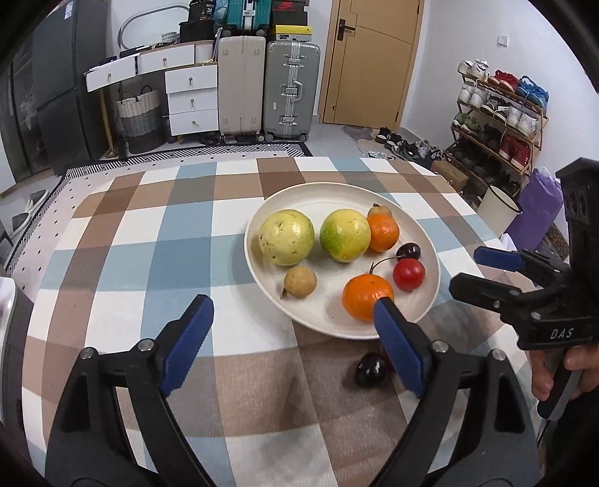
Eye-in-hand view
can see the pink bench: no
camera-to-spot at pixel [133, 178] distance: 346 mm
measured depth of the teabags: no teabags visible
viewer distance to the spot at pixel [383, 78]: 1935 mm
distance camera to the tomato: 215 mm
